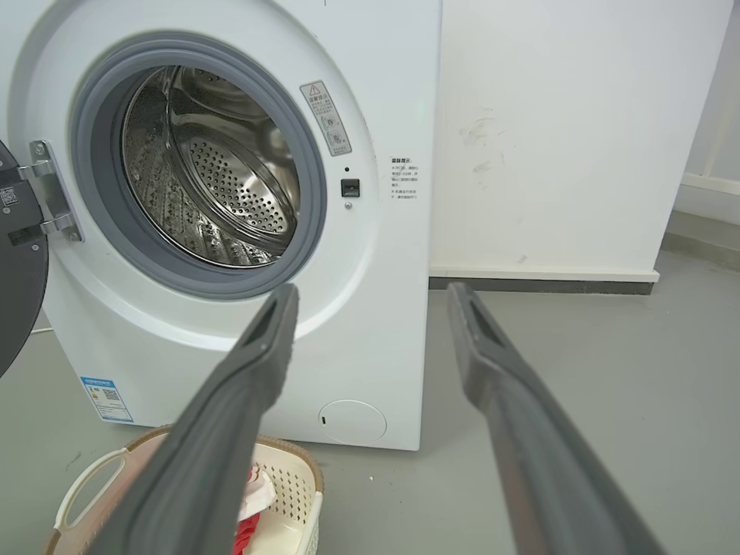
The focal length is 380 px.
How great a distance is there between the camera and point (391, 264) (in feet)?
1.587

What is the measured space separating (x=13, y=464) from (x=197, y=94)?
0.809 metres

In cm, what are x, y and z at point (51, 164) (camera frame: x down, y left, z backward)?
(-15.1, 42.7, -49.4)

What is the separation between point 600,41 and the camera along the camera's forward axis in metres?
0.828

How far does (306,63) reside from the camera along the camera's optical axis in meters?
0.400

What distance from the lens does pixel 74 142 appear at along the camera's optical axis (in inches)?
18.87

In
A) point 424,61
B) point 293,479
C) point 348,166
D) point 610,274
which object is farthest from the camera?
point 610,274

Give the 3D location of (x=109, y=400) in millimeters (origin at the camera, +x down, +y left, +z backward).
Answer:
(227, 483, -691)

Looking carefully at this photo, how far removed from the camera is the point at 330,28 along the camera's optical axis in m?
0.368

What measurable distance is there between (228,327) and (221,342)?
2.8cm

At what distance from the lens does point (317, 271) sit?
0.525 m

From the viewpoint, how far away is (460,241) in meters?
1.094

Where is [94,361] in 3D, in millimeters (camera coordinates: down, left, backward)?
(144, 476, -644)

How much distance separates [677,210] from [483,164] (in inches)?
38.47

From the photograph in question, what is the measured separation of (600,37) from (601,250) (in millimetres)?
526

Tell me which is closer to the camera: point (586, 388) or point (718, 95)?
point (586, 388)

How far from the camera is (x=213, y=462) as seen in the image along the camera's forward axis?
0.211 ft

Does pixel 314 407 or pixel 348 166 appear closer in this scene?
pixel 348 166

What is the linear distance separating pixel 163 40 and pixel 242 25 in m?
0.093

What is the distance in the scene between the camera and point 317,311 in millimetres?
553

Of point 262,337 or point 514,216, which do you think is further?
point 514,216

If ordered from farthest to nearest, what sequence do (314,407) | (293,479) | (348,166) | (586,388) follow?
(586,388) > (314,407) > (293,479) > (348,166)

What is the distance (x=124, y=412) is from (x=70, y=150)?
475 millimetres
